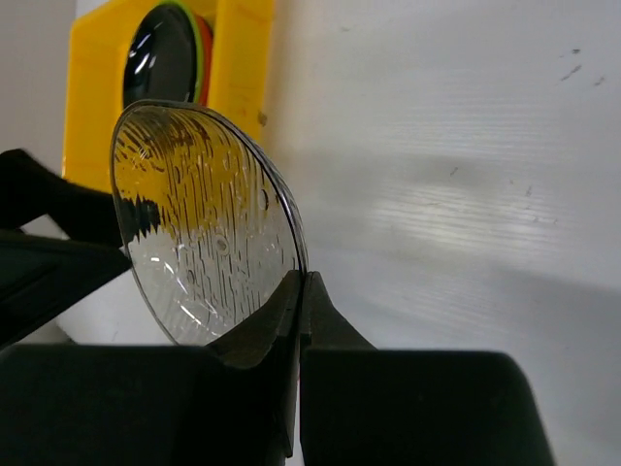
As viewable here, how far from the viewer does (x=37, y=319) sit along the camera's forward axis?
0.204m

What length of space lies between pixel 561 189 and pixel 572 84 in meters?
0.057

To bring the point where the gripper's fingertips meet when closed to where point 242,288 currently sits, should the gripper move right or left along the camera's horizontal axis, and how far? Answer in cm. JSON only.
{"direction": "left", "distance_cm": 2.9}

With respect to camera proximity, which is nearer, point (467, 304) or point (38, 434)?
point (38, 434)

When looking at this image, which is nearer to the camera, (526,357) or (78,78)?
(526,357)

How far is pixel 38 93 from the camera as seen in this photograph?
67.4cm

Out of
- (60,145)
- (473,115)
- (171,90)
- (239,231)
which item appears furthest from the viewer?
(60,145)

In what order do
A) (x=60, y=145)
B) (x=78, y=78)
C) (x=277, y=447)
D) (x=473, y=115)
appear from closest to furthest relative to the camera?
(x=277, y=447)
(x=473, y=115)
(x=78, y=78)
(x=60, y=145)

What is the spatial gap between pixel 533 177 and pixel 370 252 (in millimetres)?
120

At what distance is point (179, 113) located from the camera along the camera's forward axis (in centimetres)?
16.7

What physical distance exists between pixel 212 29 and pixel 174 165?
26.7 centimetres

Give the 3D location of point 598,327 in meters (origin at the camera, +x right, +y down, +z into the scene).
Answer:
(0.147, 0.051, 0.198)

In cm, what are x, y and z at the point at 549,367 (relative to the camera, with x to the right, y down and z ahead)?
(12.9, 7.7, 21.1)

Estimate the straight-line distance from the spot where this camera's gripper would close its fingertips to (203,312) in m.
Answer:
0.071

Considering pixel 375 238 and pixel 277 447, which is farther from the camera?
pixel 375 238

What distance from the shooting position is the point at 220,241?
0.575 ft

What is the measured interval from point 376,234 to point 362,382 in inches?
10.07

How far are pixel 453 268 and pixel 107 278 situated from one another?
208mm

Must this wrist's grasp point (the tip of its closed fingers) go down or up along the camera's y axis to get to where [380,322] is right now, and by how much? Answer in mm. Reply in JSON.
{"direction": "down", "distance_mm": 49}

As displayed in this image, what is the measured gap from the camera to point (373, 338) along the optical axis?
285 millimetres

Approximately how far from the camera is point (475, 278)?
0.238 m

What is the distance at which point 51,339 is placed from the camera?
0.739 metres

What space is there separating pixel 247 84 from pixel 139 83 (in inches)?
6.48

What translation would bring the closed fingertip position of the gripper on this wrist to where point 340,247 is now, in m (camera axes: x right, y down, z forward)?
(0.023, -0.006, 0.156)

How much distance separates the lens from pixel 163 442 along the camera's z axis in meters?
0.029

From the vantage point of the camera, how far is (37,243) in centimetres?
19.9

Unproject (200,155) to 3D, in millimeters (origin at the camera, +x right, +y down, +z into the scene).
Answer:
(-53, -33, 170)
